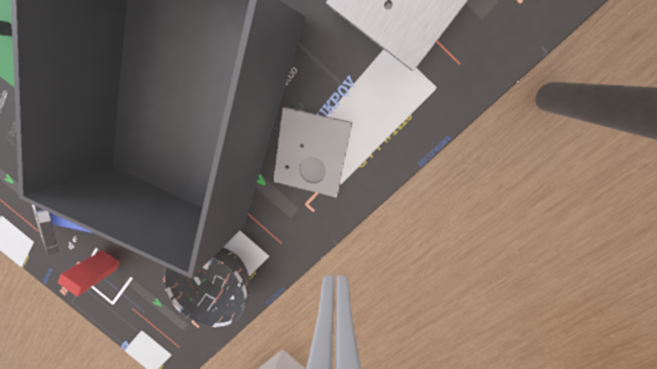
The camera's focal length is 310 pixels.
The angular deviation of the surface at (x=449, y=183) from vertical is 90 degrees.
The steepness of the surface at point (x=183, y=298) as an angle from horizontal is 78 degrees.
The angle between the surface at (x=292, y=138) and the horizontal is 0 degrees.
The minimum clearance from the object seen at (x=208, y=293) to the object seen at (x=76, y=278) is 0.132 m.
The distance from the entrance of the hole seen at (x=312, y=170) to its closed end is 0.007 m.
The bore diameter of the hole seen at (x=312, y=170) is 0.034 m.
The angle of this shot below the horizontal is 67 degrees.
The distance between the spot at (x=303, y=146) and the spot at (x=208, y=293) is 0.281 m.
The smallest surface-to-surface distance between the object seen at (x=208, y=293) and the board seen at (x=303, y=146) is 0.120 m.
